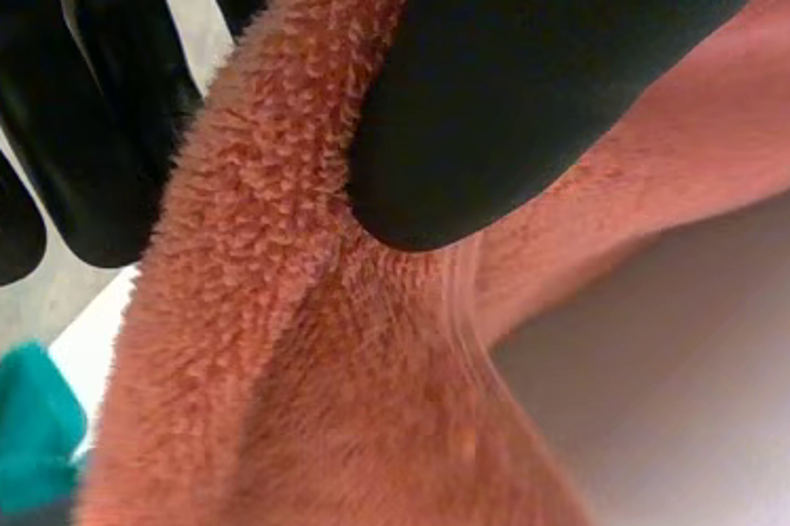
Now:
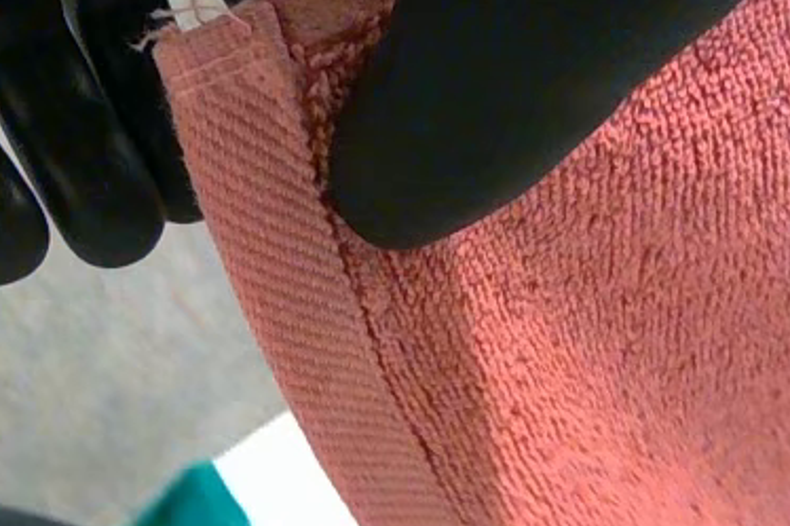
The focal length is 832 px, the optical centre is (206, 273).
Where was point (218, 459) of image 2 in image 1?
[57, 337]
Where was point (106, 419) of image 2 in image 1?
out of view
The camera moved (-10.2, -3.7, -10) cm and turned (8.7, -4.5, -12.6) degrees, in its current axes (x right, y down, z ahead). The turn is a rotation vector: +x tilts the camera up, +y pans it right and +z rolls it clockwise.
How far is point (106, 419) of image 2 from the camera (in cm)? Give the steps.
Same point in image 1: out of view, so can't triangulate
Depth by eye ~ 73.4 cm
